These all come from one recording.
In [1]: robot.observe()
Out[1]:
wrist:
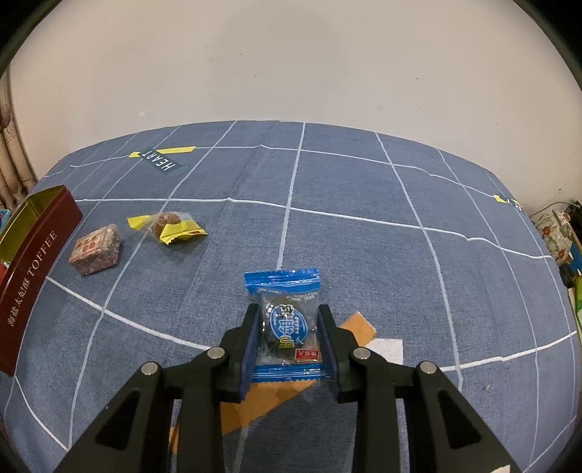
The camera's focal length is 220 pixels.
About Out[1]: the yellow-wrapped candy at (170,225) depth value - 147mm.
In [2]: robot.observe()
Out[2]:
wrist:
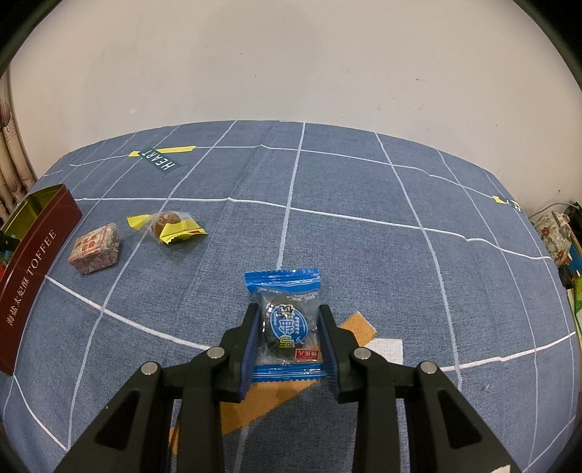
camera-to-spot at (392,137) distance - 331mm.
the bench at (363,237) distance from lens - 173mm.
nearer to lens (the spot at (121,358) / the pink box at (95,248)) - The spot at (121,358).
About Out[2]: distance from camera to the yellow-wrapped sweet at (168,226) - 146mm.
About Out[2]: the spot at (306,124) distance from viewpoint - 343mm.
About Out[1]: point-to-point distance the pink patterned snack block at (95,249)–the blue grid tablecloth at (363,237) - 218mm.
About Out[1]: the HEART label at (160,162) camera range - 266mm.
